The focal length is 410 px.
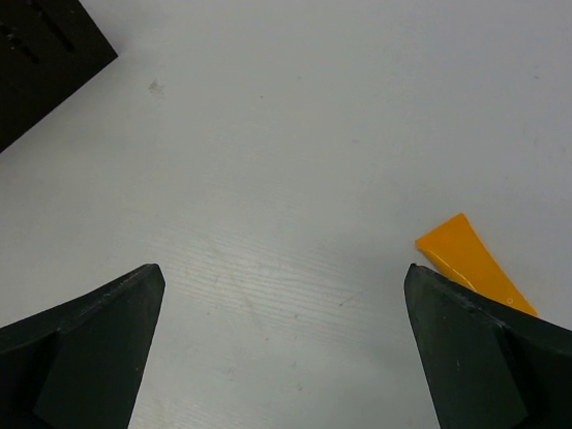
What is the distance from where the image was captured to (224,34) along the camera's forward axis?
1.343 feet

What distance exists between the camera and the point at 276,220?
0.340 metres

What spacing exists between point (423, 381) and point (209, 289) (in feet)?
0.572

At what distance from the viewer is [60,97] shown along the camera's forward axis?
39.7 cm

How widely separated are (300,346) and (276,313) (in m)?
0.031

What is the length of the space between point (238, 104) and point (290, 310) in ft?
0.638

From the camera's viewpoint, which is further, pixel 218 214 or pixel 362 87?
pixel 362 87

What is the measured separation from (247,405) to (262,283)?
90 millimetres

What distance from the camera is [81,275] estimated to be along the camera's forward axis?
13.47 inches

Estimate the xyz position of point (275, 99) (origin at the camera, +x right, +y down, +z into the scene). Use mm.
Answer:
(-10, -106, 378)

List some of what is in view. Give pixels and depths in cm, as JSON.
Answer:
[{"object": "small orange tube", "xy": [468, 256], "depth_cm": 29.8}]

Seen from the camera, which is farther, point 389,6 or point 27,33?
point 389,6

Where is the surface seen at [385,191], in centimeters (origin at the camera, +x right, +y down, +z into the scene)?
(8.2, -1.9, 33.8)

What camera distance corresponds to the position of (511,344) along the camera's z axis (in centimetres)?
7.9

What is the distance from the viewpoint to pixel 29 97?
37.3cm

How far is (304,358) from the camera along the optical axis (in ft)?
0.993

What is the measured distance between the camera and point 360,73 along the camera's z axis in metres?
0.377

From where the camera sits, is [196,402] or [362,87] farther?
[362,87]
